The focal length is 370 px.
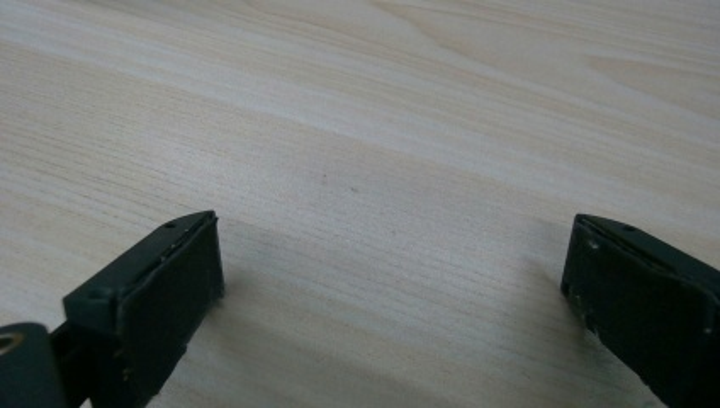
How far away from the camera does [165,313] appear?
64 millimetres

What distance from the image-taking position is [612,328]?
0.242 ft

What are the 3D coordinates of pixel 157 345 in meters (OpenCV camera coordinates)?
(-0.034, 0.024, 0.062)

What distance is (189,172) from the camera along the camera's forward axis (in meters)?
0.12

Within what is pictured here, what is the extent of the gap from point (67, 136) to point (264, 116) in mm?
65

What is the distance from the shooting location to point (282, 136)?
123mm

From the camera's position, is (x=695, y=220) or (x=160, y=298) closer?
(x=160, y=298)

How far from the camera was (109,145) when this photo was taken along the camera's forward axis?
0.12 m

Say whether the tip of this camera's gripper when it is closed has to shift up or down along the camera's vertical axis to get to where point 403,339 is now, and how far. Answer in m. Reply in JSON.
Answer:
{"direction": "down", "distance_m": 0.028}

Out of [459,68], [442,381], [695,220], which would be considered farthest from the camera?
[459,68]

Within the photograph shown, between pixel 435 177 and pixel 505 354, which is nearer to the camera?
pixel 505 354

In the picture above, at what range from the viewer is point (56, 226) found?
0.348ft

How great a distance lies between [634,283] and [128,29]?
0.602 feet

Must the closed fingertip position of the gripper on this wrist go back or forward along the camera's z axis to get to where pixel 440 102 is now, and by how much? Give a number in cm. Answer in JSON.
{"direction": "forward", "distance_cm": 2.0}

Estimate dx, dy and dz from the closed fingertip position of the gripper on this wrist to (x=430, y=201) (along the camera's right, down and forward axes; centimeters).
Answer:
(1.3, -0.7, 0.1)

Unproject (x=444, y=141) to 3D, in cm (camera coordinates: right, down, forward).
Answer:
(2.8, -2.1, 12.4)

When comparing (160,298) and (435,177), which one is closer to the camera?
(160,298)

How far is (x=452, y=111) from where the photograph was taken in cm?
13.0

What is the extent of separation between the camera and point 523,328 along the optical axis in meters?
0.10

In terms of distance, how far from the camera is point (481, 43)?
0.15 m

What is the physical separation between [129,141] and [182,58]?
40 mm

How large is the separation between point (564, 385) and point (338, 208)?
0.07 metres

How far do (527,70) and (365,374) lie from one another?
4.85 inches

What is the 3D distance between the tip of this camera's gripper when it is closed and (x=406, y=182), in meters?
0.01

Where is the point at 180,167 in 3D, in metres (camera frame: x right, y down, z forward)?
(-0.056, -0.011, 0.116)

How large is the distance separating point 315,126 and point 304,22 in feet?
0.18

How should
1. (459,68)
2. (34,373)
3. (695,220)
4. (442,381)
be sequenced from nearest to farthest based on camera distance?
(34,373) < (442,381) < (695,220) < (459,68)
